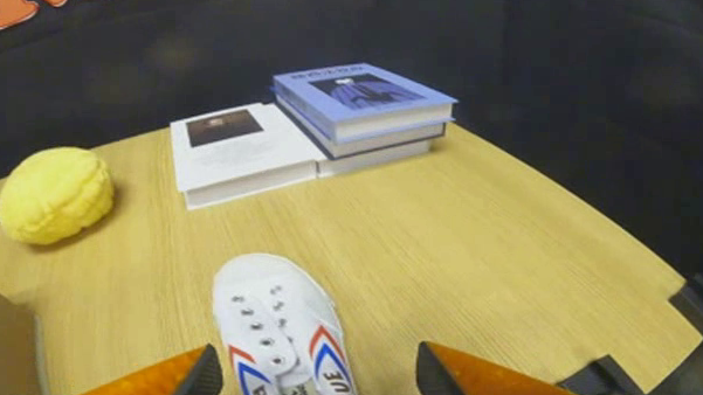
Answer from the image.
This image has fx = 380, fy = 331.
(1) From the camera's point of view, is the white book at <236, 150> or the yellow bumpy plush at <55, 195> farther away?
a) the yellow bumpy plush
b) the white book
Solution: b) the white book
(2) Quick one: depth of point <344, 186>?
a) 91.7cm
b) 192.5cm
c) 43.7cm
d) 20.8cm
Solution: c) 43.7cm
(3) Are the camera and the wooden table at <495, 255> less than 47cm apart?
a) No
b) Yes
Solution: b) Yes
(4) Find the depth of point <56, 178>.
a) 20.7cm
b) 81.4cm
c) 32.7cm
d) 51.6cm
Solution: c) 32.7cm
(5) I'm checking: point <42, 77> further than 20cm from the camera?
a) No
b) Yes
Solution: b) Yes
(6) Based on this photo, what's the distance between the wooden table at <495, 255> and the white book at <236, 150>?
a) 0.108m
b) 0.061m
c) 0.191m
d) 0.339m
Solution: d) 0.339m
